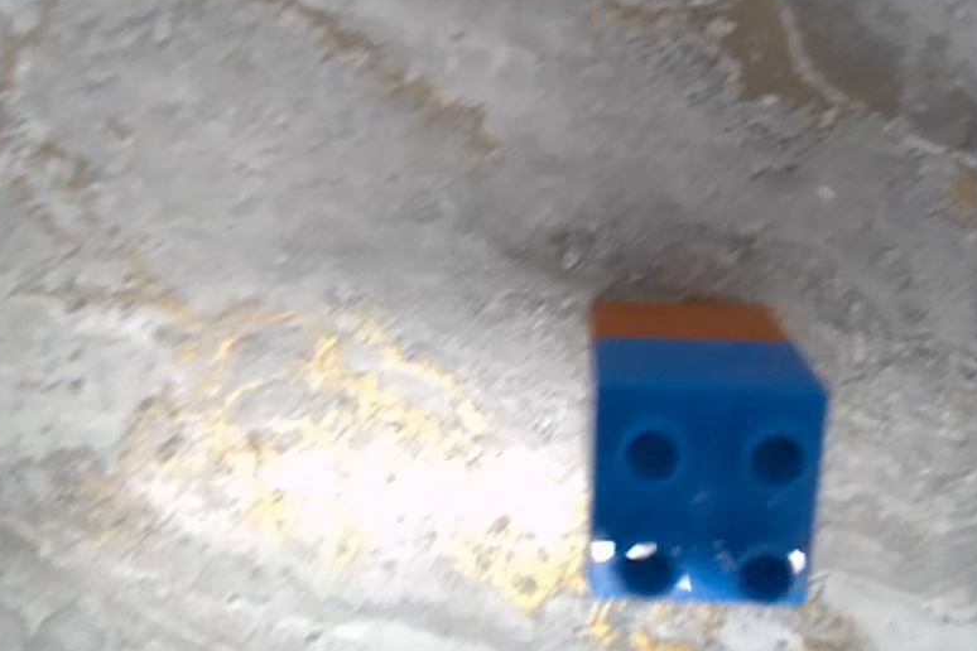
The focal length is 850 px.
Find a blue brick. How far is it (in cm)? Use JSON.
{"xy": [712, 414], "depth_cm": 11.2}
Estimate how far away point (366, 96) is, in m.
0.145
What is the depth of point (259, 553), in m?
0.170
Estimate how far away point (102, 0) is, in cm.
14.2
